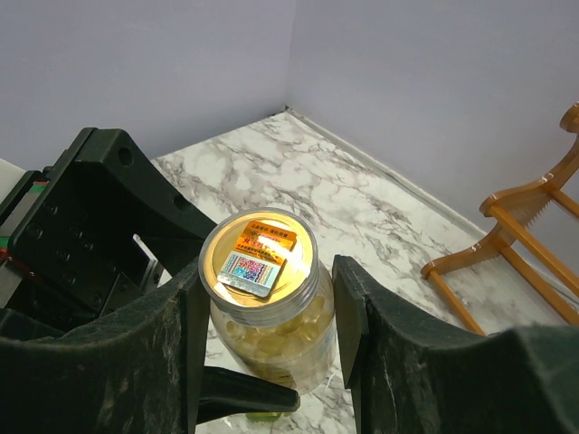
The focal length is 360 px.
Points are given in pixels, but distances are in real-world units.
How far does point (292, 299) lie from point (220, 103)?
0.769 m

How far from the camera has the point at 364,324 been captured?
0.095 m

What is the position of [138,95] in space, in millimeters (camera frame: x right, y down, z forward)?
(-284, -230, 660)

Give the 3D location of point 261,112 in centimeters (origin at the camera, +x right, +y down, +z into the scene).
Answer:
(-7.5, -27.3, 91.4)

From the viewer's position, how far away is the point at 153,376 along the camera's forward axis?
79 millimetres

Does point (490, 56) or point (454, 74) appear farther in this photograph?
point (454, 74)

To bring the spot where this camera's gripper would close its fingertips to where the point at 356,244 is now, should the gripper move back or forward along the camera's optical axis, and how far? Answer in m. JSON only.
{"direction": "forward", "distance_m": 0.467}

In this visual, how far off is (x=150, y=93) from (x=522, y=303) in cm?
74.8

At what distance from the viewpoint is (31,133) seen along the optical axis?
0.571 metres

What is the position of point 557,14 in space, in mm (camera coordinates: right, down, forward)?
(357, -274, 473)

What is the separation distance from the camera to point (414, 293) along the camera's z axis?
558mm

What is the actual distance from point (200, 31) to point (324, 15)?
26.4cm

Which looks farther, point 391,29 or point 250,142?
point 250,142

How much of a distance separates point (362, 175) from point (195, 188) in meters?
0.342

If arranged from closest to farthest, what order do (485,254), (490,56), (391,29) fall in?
(490,56)
(485,254)
(391,29)

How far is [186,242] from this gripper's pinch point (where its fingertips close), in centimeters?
4.5

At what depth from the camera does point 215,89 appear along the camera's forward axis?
0.774 meters

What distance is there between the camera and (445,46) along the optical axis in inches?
23.42

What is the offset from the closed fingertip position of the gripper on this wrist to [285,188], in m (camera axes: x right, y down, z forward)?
(-0.004, -0.077, 0.548)

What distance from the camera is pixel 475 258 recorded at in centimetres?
59.6

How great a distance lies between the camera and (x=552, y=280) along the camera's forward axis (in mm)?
598

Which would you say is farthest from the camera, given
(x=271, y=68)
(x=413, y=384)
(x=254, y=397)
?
(x=271, y=68)

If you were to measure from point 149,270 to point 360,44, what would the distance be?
0.683m

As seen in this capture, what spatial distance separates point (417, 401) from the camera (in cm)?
6.2

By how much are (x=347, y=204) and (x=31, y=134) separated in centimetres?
55.4

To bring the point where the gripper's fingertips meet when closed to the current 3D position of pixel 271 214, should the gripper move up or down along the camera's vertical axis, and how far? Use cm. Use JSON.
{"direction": "up", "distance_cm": 2.0}

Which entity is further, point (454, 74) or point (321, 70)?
point (321, 70)
